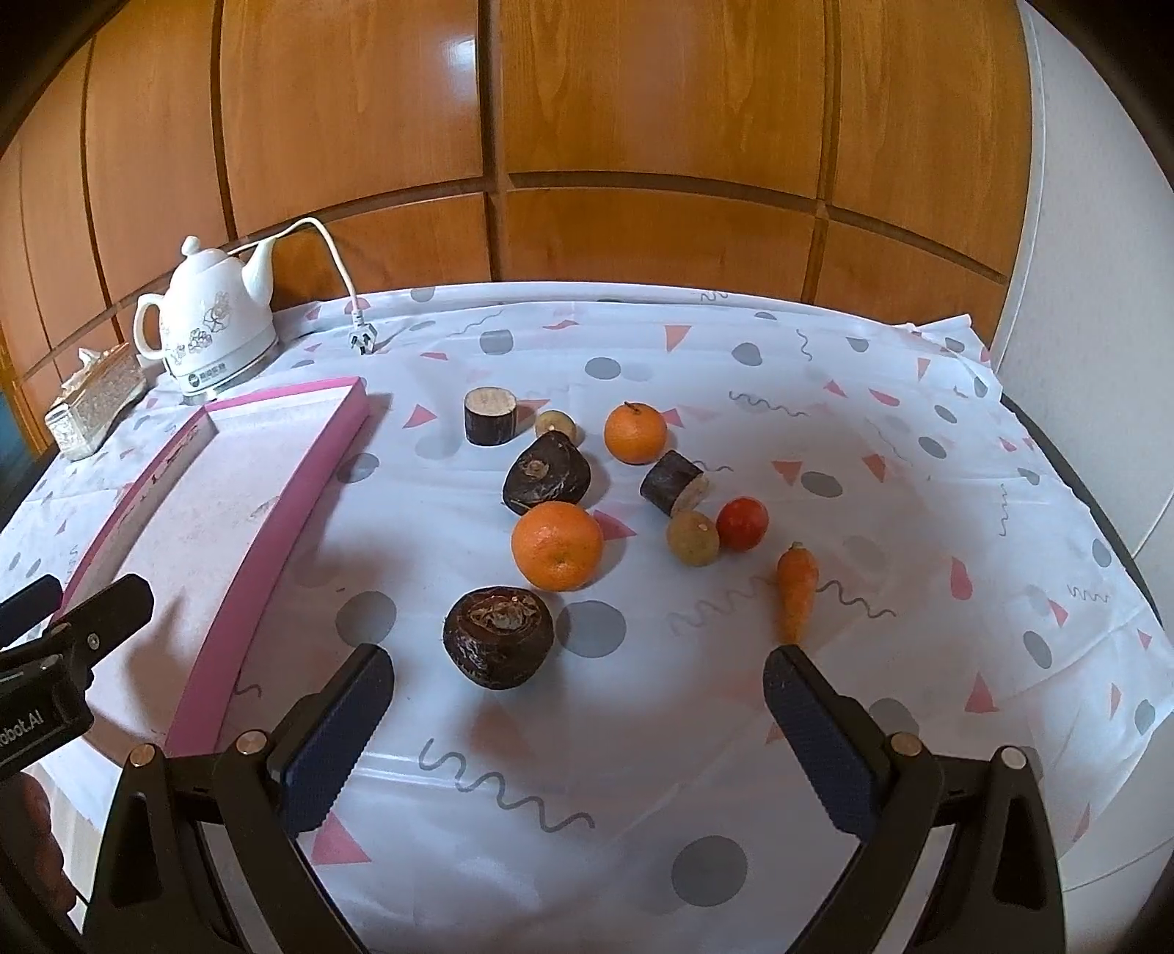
Any idea how wide the dark wrinkled fruit is? (in cm)
about 4.2 centimeters
Between the small red tomato @ column 743, row 523 and the little carrot @ column 795, row 589, how far is it? (in cm)
about 4.3 centimeters
How far away does the patterned tablecloth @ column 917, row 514 sit from the point where this was shot? (in cm)
about 24.9 centimeters
Who's farther from the camera here, the dark wrinkled fruit or the little carrot?
the little carrot
